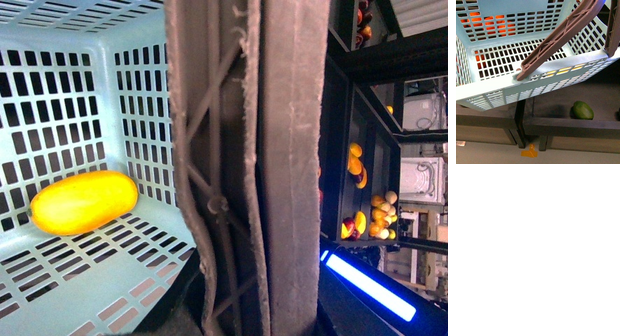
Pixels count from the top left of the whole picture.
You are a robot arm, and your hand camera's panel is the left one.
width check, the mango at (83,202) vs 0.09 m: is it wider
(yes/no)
no
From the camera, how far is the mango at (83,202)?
Its depth is about 283 mm.
